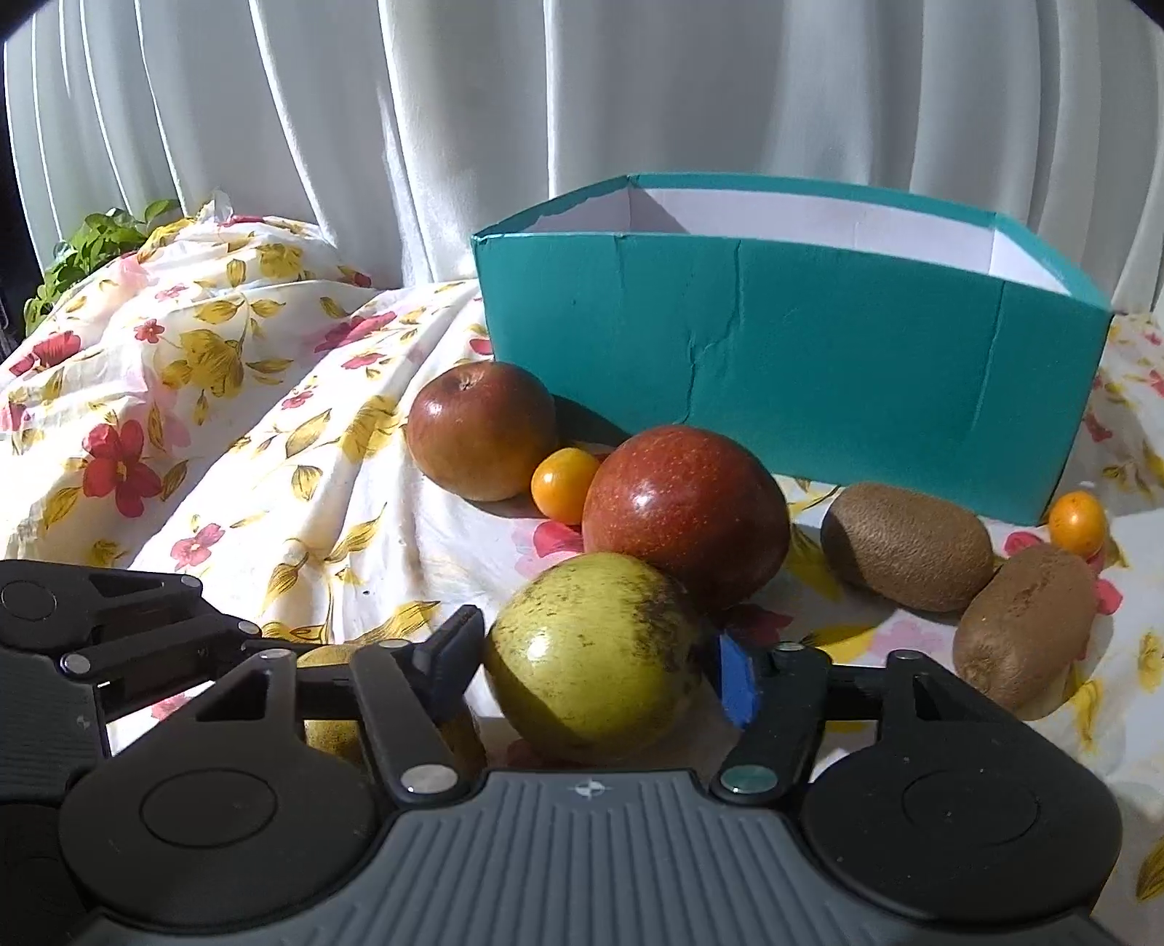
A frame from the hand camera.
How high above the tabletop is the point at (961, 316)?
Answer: It's 3.5 inches up.
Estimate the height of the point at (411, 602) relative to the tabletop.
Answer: Its height is 0.0 inches.
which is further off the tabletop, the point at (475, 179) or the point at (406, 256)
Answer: It's the point at (475, 179).
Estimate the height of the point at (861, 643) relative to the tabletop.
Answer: Its height is 0.0 inches.
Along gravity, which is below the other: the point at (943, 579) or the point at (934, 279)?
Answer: The point at (943, 579) is lower.
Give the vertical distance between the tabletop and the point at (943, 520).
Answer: It's 1.4 inches up.
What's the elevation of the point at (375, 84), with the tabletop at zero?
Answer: Its height is 9.4 inches.
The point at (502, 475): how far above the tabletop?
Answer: It's 0.9 inches up.
